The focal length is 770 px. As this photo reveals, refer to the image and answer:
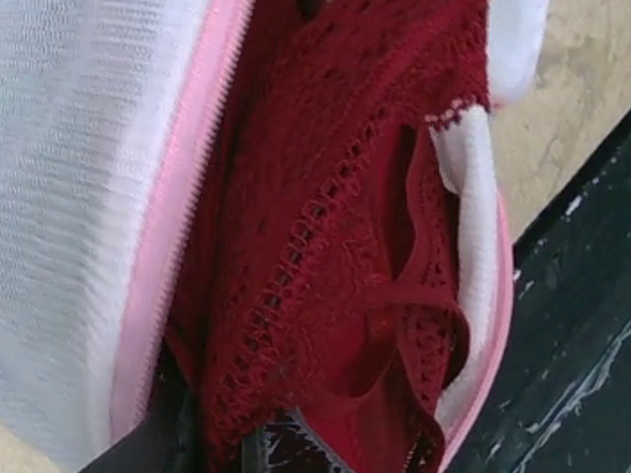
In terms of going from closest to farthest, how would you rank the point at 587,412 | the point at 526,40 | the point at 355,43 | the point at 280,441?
the point at 280,441
the point at 355,43
the point at 526,40
the point at 587,412

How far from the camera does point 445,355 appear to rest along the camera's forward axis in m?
0.173

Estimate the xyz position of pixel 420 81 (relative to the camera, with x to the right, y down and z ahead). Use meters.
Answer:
(0.016, -0.024, 0.123)

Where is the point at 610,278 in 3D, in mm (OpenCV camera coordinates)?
(130, 19, 346)

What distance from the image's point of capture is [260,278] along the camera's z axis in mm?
111

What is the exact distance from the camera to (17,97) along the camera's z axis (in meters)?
0.143

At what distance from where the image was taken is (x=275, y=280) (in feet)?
0.360

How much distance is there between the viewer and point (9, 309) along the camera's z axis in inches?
5.28

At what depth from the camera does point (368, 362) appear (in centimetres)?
15.6

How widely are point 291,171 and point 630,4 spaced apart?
289 millimetres

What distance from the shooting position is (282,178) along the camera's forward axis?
0.120m

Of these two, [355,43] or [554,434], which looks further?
[554,434]

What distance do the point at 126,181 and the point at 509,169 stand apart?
0.237 meters

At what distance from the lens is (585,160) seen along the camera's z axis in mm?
344

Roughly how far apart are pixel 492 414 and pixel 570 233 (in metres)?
0.085

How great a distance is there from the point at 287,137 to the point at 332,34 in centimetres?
2.0

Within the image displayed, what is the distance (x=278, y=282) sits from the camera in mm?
110

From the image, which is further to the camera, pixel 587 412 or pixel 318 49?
pixel 587 412

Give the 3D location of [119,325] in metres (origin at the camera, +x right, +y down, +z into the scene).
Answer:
(-0.029, 0.013, 0.112)

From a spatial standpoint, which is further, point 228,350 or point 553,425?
point 553,425

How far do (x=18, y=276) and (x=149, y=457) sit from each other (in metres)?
0.052

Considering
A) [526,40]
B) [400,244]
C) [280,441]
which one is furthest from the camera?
[526,40]

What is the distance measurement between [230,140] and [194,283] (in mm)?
26
